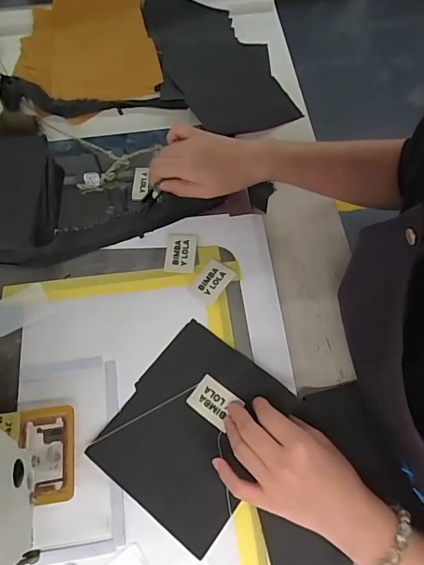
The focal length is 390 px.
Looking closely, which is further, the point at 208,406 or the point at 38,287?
the point at 38,287

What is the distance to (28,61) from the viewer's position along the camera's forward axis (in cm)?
57.9

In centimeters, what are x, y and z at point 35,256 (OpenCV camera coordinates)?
(-20.0, -2.9, 44.0)

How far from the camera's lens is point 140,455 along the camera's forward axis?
362mm

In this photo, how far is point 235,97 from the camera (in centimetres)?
58.5

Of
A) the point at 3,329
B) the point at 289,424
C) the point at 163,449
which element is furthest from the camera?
the point at 3,329

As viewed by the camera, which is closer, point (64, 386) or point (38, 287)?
point (64, 386)

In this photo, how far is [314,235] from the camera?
1.608 ft

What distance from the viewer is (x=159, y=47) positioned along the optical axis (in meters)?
0.61

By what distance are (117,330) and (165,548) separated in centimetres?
20.5

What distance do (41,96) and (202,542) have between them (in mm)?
590

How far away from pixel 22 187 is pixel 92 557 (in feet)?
1.25

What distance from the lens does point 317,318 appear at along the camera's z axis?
0.44m

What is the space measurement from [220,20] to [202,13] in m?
0.04

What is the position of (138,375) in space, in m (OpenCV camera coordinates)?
(-0.075, 0.095, 0.397)

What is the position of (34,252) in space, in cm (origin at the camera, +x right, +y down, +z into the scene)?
(-20.0, -3.4, 43.9)

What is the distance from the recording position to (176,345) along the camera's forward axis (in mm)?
411

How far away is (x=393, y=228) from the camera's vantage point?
28.5 centimetres

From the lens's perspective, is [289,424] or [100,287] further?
[100,287]

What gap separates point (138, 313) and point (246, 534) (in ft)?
0.76

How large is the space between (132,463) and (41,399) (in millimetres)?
112

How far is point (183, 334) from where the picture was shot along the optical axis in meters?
0.42

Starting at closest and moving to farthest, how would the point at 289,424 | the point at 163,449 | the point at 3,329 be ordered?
the point at 289,424 → the point at 163,449 → the point at 3,329
